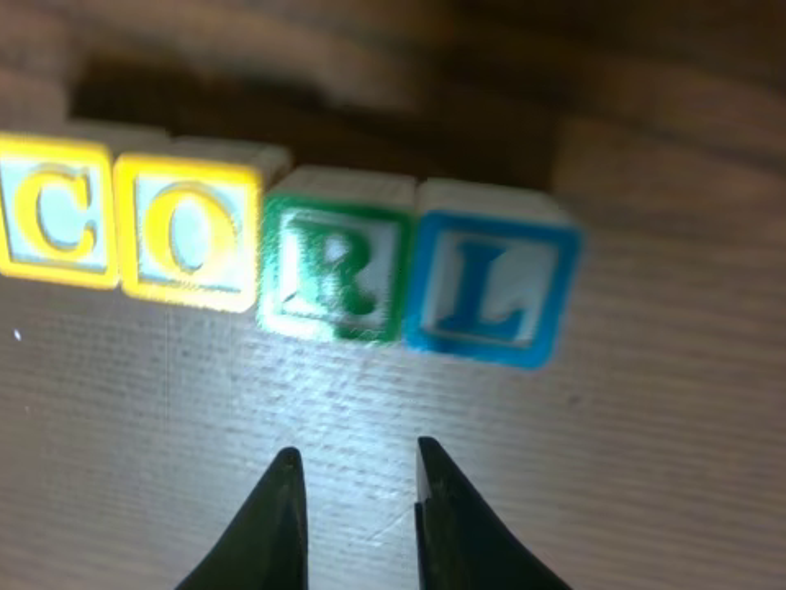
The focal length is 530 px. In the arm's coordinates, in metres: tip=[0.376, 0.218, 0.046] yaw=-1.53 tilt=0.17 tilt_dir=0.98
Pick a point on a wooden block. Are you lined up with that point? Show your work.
Wooden block: pixel (500, 240)
Where the gripper would land: (371, 355)
Offset right in the picture ~ 0.027 m
Offset up in the picture ~ 0.041 m
Picture right, in the arm's axes = (cos(yaw), sin(yaw)) = (cos(-1.53), sin(-1.53)) = (0.041, -0.999)
Picture up, in the arm's axes = (-sin(yaw), cos(yaw)) = (0.999, 0.041)
Move = offset right * picture right + offset up * picture up = 0.027 * (0.041, -0.999) + 0.041 * (0.999, 0.041) = (0.042, -0.025) m
New position = tip + move = (0.376, 0.218) + (0.042, -0.025) = (0.418, 0.193) m
Distance to move = sqrt(0.042**2 + (-0.025)**2) = 0.049 m
Lined up (within 0.02 m)? 0.049 >= 0.02, so no
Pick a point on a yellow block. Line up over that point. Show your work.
Yellow block: pixel (45, 174)
Where the gripper would land: (371, 355)
Offset right in the picture ~ -0.063 m
Offset up in the picture ~ 0.051 m
Picture right, in the arm's axes = (cos(yaw), sin(yaw)) = (cos(-1.53), sin(-1.53)) = (0.041, -0.999)
Picture up, in the arm's axes = (-sin(yaw), cos(yaw)) = (0.999, 0.041)
Move = offset right * picture right + offset up * picture up = -0.063 * (0.041, -0.999) + 0.051 * (0.999, 0.041) = (0.048, 0.065) m
New position = tip + move = (0.376, 0.218) + (0.048, 0.065) = (0.424, 0.283) m
Distance to move = sqrt(0.048**2 + 0.065**2) = 0.081 m
Lined up before moving (within 0.02 m)? 0.081 >= 0.02, so no
